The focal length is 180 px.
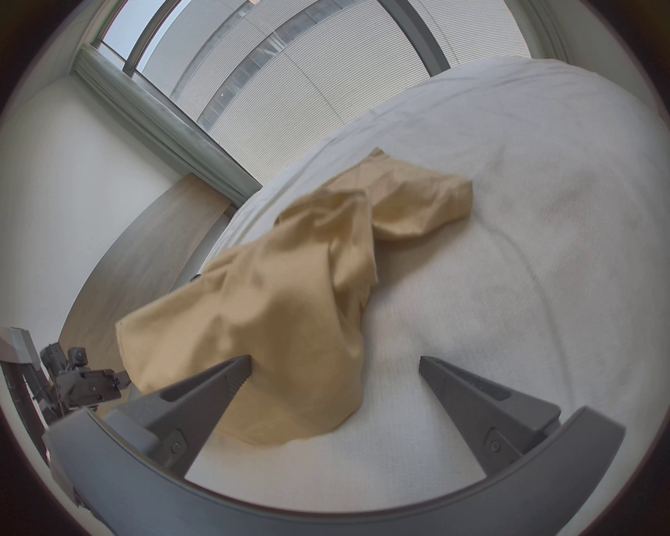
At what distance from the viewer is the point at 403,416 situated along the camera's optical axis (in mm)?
76

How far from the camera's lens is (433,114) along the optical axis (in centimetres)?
25.1

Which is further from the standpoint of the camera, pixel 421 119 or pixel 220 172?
pixel 220 172

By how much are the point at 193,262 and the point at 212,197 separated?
515 millimetres

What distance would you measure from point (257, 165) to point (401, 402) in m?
1.402

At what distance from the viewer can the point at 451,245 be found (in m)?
0.110

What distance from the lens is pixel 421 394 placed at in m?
0.077

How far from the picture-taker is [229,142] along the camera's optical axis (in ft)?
3.261

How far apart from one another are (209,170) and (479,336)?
1480 mm

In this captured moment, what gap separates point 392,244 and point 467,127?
219mm

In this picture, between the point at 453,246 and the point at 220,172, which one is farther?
the point at 220,172

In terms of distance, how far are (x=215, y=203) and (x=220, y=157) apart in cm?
32.1

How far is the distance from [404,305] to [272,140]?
1.295m

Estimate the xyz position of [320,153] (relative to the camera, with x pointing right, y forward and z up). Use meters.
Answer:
(-0.049, 0.571, 0.411)

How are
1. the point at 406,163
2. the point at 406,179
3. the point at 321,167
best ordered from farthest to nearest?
the point at 321,167
the point at 406,163
the point at 406,179

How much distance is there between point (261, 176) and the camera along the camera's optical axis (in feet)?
3.730

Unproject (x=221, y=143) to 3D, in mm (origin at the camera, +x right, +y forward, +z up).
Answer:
(-811, 998, 903)

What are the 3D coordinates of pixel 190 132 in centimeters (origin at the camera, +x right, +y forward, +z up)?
(-91.3, 77.3, 87.0)

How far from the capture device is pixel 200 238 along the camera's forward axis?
93.5 centimetres

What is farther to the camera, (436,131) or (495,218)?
(436,131)

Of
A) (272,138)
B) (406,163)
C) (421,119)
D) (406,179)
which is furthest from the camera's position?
(272,138)

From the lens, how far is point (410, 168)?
0.551 ft

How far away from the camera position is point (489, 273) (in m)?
0.084
